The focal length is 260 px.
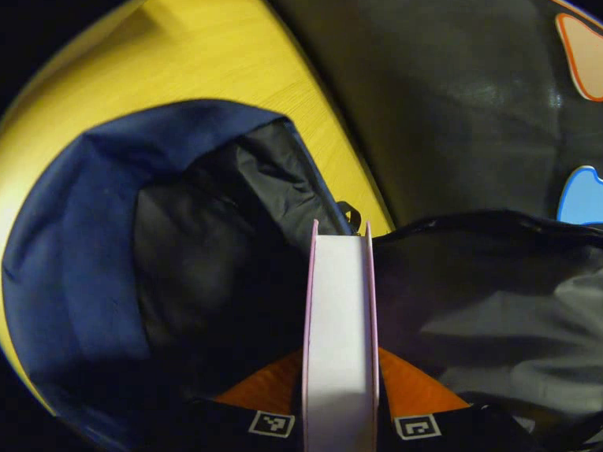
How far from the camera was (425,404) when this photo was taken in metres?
0.067

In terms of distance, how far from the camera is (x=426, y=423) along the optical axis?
0.050 metres

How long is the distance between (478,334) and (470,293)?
0.038 meters

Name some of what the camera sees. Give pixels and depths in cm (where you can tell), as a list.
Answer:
- schoolbag (79, 263)
- book (340, 335): 11.2 cm
- table (211, 52)

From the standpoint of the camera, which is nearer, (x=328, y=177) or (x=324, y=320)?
(x=324, y=320)

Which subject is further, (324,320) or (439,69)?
(439,69)

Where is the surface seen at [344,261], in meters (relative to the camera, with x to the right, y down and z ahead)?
(0.025, 0.023, 0.144)

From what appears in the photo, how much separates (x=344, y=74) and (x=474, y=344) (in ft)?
1.240

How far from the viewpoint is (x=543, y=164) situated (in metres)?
0.213

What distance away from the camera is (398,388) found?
85 millimetres

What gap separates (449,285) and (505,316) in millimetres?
58

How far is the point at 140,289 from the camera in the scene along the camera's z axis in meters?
0.164

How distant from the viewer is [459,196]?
0.354m

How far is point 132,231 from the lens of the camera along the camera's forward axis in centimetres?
16.2

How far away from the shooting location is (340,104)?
340 mm

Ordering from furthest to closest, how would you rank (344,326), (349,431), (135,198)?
(135,198), (344,326), (349,431)

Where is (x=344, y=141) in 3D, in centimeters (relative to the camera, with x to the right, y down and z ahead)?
(6.4, -15.3, 37.5)
